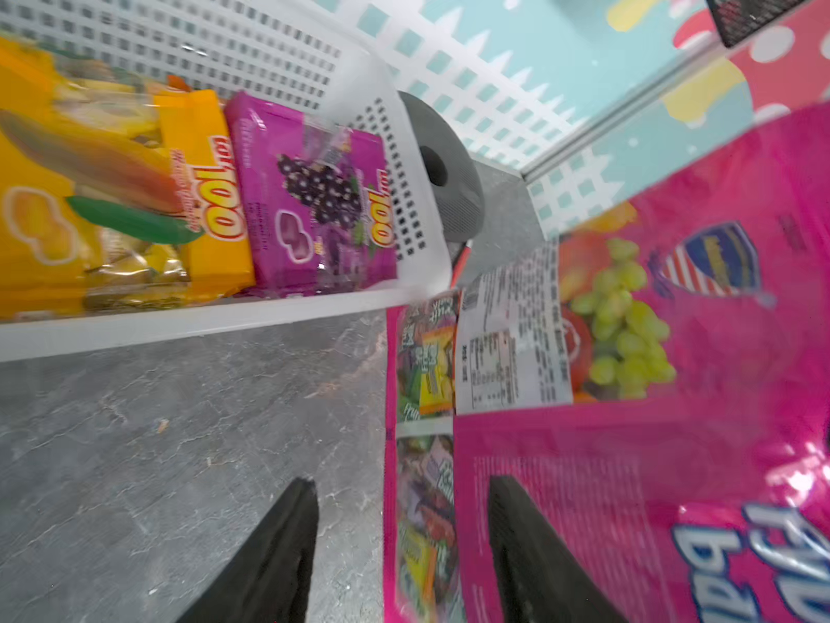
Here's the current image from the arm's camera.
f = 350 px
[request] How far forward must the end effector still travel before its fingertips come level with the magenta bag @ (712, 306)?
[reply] Roughly 5.3 centimeters.
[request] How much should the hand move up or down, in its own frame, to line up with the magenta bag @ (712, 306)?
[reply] 2.8 centimeters up.
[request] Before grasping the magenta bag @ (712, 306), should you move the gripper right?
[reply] Yes.
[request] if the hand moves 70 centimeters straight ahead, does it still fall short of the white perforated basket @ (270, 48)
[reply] No.
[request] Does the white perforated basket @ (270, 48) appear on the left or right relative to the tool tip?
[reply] Left.
